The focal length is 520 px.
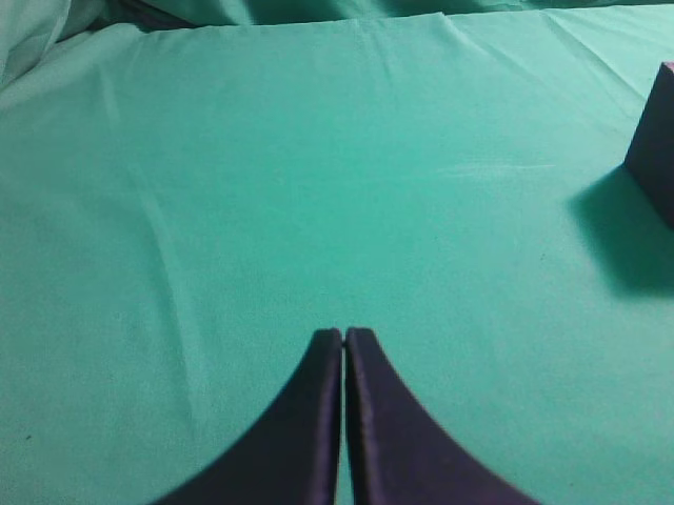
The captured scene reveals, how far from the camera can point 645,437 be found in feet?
0.77

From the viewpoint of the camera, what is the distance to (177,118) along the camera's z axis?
46.3 cm

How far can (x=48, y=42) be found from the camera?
0.54 m

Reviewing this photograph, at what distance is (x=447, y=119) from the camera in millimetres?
444

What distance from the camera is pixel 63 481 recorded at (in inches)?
9.35

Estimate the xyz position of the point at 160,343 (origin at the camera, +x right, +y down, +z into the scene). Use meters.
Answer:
(-0.098, 0.060, 0.290)

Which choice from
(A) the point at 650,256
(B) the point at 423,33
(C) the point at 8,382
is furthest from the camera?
(B) the point at 423,33

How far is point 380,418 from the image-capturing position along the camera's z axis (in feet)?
0.26

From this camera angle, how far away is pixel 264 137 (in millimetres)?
438

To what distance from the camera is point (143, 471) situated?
0.781ft

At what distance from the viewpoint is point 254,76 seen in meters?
0.52

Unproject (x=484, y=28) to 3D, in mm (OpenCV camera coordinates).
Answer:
(162, -226, 570)

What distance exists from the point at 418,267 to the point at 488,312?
51 mm

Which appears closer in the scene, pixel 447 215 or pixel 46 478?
pixel 46 478

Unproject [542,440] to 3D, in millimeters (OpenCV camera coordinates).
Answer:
(93, 93, 237)

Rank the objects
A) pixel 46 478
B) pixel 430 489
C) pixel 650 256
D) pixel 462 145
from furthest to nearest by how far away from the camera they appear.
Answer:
1. pixel 462 145
2. pixel 650 256
3. pixel 46 478
4. pixel 430 489

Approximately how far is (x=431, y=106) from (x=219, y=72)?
21.8cm

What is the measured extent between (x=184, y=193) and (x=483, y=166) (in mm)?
226

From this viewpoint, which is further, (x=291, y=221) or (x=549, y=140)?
(x=549, y=140)

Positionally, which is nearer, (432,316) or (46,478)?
(46,478)

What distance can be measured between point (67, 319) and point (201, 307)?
7.7 centimetres

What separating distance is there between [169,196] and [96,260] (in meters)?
0.07

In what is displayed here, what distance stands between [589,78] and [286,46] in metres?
0.30
